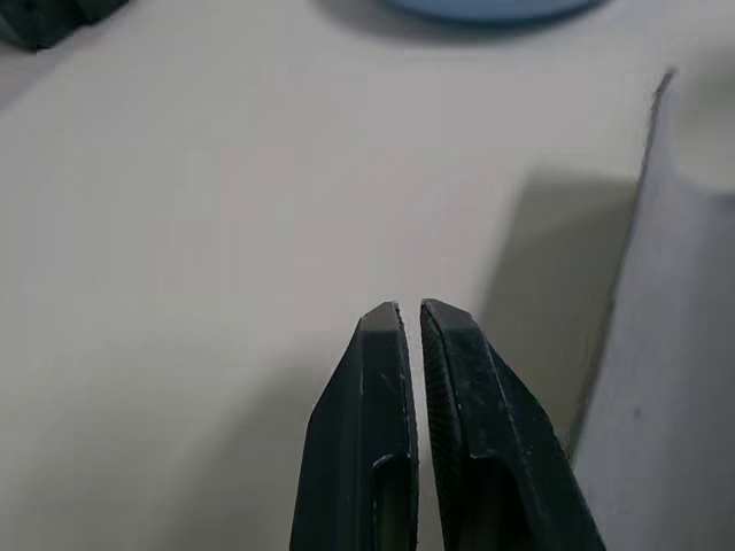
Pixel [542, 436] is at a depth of 62 mm.
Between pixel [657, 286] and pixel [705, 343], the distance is 21 mm.
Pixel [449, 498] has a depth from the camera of 65 mm.
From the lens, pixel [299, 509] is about 56 mm away.
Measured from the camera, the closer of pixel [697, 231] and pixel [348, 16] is pixel [697, 231].
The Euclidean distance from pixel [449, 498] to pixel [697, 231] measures 135 mm.
